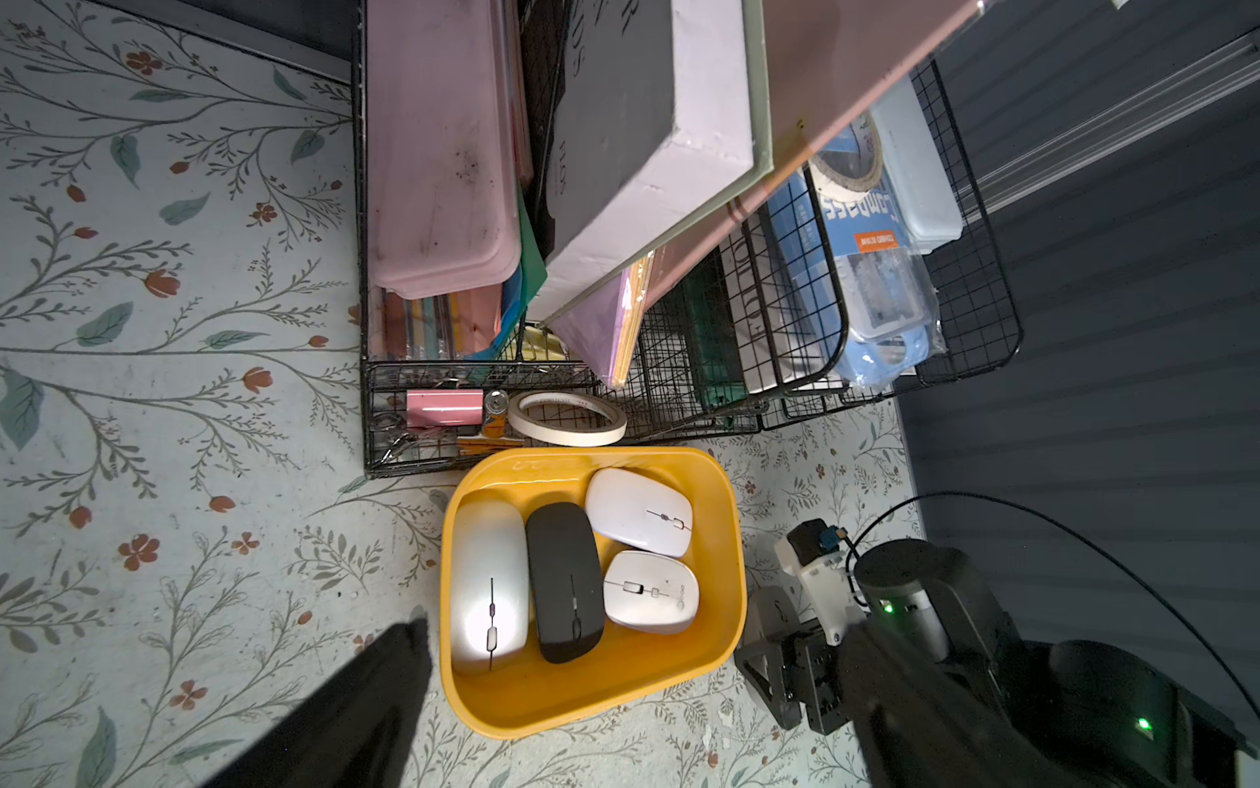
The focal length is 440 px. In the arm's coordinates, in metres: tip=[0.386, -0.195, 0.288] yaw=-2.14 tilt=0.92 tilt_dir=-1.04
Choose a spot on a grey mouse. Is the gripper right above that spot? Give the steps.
Grey mouse: at (487, 540)
Where the gripper would land: (453, 585)
Offset right in the picture ≈ 0.027 m
Offset up in the picture ≈ 0.024 m
Picture right, in the arm's axes = (cos(yaw), sin(yaw)) = (cos(-2.14), sin(-2.14)) = (-0.539, -0.842)
Picture up, in the arm's axes = (-sin(yaw), cos(yaw)) = (0.842, -0.539)
Move = offset right * picture right + offset up * picture up = 0.027 * (-0.539, -0.842) + 0.024 * (0.842, -0.539) = (0.006, -0.036) m
Goal = tip + move = (0.386, -0.195) + (0.006, -0.036) = (0.392, -0.231) m
Distance to move = sqrt(0.006^2 + (-0.036)^2) = 0.036 m
Lined up (within 0.02 m)? 0.036 >= 0.02, so no
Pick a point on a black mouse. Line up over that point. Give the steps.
Black mouse: at (566, 578)
Where the gripper would land: (453, 585)
Offset right in the picture ≈ 0.089 m
Offset up in the picture ≈ -0.001 m
Picture right, in the arm's axes = (cos(yaw), sin(yaw)) = (cos(-2.14), sin(-2.14)) = (-0.539, -0.842)
Picture up, in the arm's axes = (-sin(yaw), cos(yaw)) = (0.842, -0.539)
Move = offset right * picture right + offset up * picture up = 0.089 * (-0.539, -0.842) + (-0.001) * (0.842, -0.539) = (-0.049, -0.074) m
Goal = tip + move = (0.386, -0.195) + (-0.049, -0.074) = (0.337, -0.269) m
Distance to move = sqrt((-0.049)^2 + (-0.074)^2) = 0.089 m
Lined up before moving (within 0.02 m)? 0.089 >= 0.02, so no
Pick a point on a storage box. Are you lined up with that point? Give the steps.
Storage box: at (514, 701)
Where the gripper would land: (453, 585)
Offset right in the picture ≈ 0.052 m
Offset up in the picture ≈ -0.071 m
Picture right, in the arm's axes = (cos(yaw), sin(yaw)) = (cos(-2.14), sin(-2.14)) = (-0.539, -0.842)
Picture up, in the arm's axes = (-sin(yaw), cos(yaw)) = (0.842, -0.539)
Move = offset right * picture right + offset up * picture up = 0.052 * (-0.539, -0.842) + (-0.071) * (0.842, -0.539) = (-0.088, -0.006) m
Goal = tip + move = (0.386, -0.195) + (-0.088, -0.006) = (0.298, -0.201) m
Distance to move = sqrt((-0.088)^2 + (-0.006)^2) = 0.088 m
Lined up (within 0.02 m)? 0.088 >= 0.02, so no
